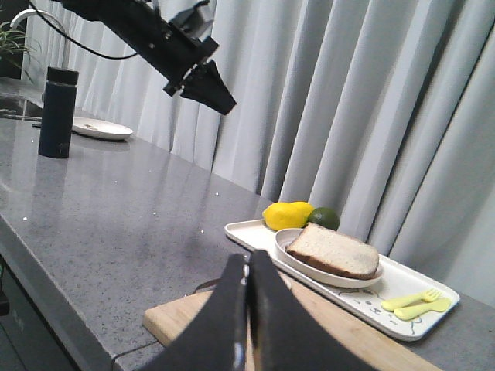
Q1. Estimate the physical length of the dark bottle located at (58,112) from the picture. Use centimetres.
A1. Roughly 21.5 centimeters.

